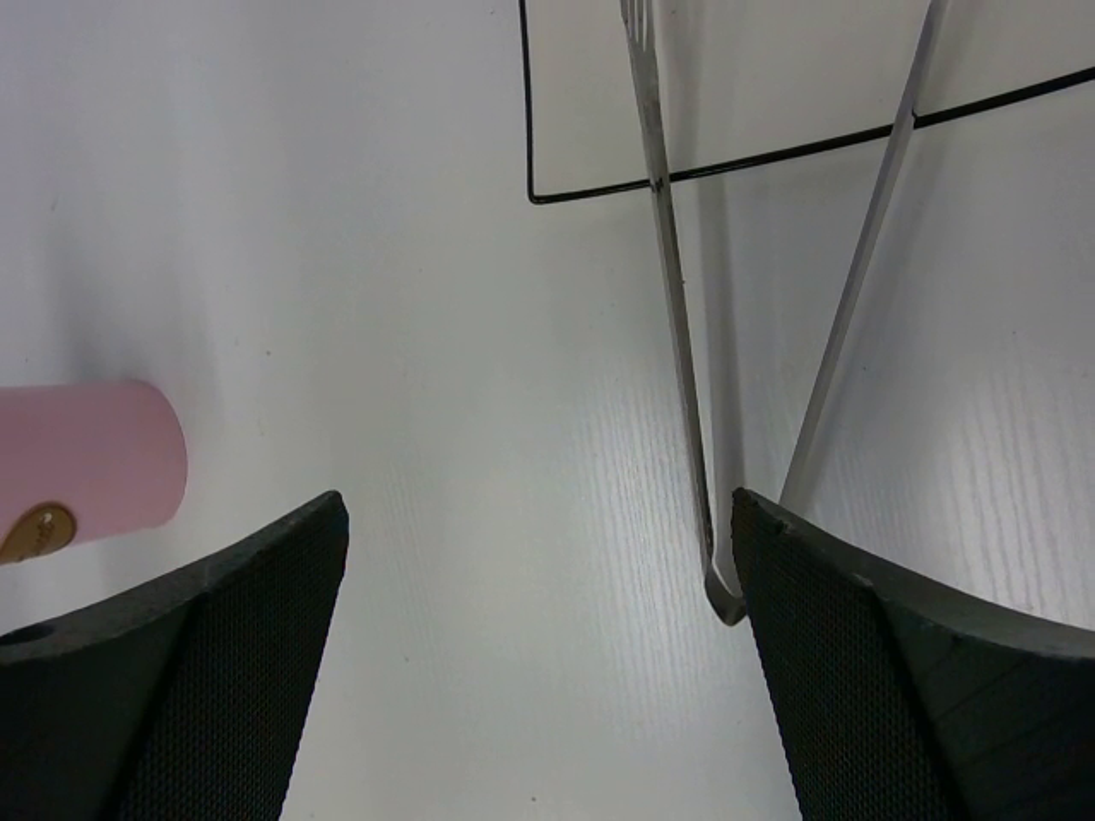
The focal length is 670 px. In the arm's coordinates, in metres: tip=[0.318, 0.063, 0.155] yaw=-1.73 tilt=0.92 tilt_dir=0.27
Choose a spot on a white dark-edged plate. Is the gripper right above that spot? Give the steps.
White dark-edged plate: at (582, 103)
Going straight down, the gripper lands at: (710, 444)
Offset right in the image ≈ -0.051 m
Offset up in the image ≈ 0.144 m
Image right, in the arm's axes = (cos(yaw), sin(yaw)) = (cos(-1.73), sin(-1.73)) = (-0.159, -0.987)
Image up, in the arm's axes = (-sin(yaw), cos(yaw)) = (0.987, -0.159)
Move = offset right × image right + offset up × image up = -0.051 × (-0.159, -0.987) + 0.144 × (0.987, -0.159) = (0.150, 0.027) m
Goal = tip + move = (0.318, 0.063) + (0.150, 0.027) = (0.468, 0.090) m
Length of the move = √(0.150² + 0.027²) = 0.152 m
Lined up (within 0.02 m)? 0.152 ≥ 0.02, so no
